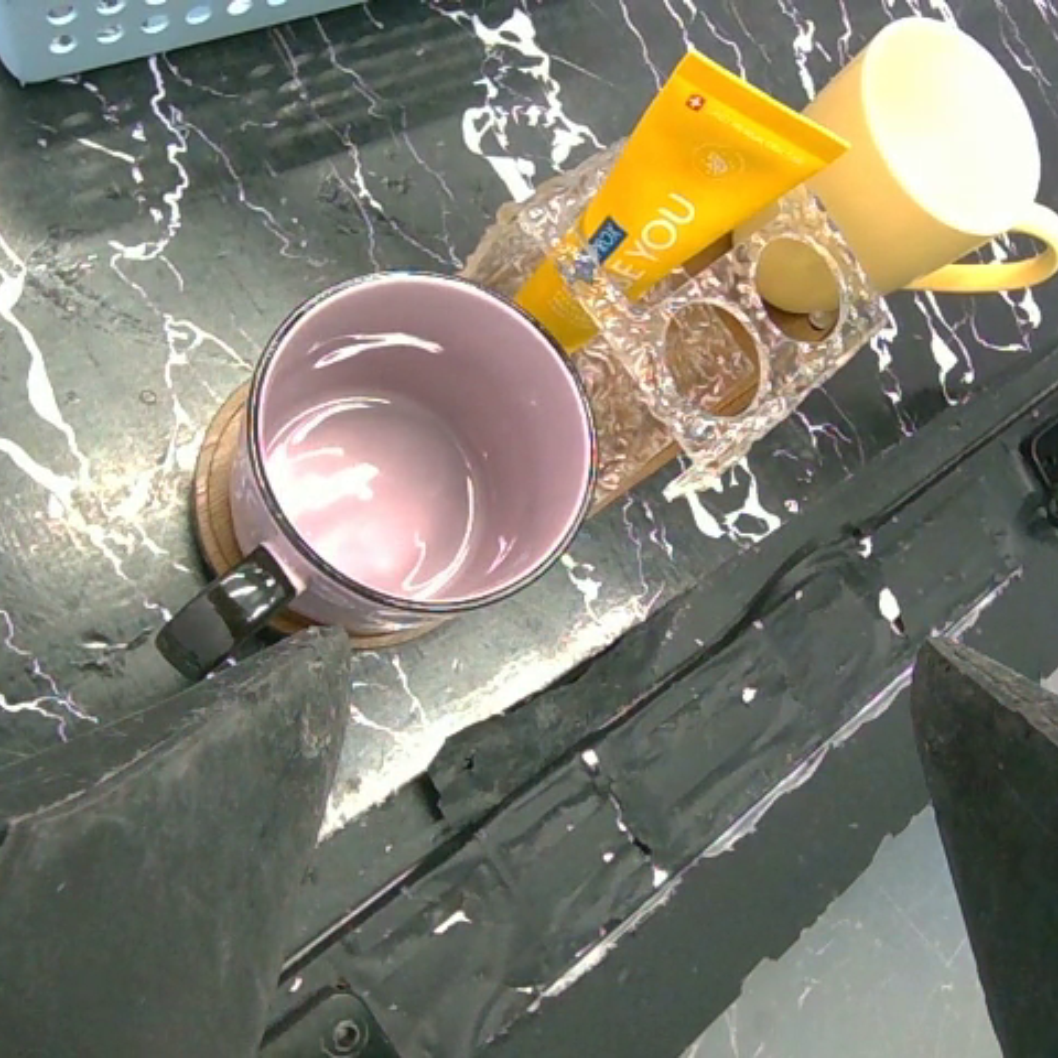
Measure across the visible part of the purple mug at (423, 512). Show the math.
Actual size: about 8.0 cm
Edge pixels: (239, 445), (554, 560)
Apparent size = sqrt((554 - 239)^2 + (560 - 445)^2) = 335 px
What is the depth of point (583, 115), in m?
0.413
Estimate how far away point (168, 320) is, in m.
0.320
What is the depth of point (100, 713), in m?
0.292
